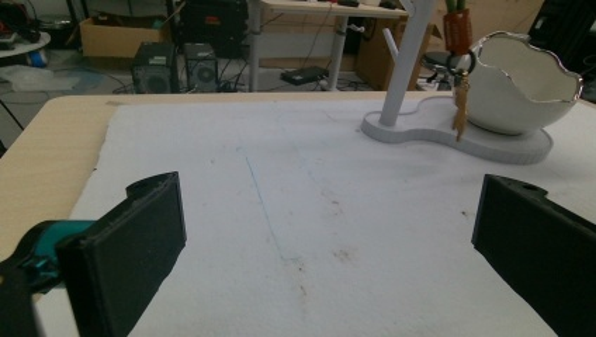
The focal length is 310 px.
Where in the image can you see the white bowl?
[525, 90]

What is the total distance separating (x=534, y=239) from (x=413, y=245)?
0.548ft

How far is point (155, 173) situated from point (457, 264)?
0.252m

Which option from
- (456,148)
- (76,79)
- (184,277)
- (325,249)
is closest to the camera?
(184,277)

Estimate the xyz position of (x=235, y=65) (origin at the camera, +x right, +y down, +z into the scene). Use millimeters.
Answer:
(-514, -844, 2489)

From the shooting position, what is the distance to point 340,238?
0.226 metres

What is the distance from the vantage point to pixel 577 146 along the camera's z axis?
1.345 ft

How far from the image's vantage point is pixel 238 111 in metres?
0.382

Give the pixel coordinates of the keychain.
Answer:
(461,69)

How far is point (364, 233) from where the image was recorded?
0.233 meters

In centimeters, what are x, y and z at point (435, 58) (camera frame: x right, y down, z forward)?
(71.8, -58.0, 159.5)

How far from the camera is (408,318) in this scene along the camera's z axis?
0.180 meters

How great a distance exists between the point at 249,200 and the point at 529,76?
40.6 centimetres

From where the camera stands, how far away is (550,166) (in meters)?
0.354

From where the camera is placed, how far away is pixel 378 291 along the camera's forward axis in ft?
0.633

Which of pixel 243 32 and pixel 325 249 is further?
pixel 243 32

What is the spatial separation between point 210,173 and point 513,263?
23.8cm

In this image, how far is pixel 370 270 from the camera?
0.206 m

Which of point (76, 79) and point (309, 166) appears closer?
point (309, 166)
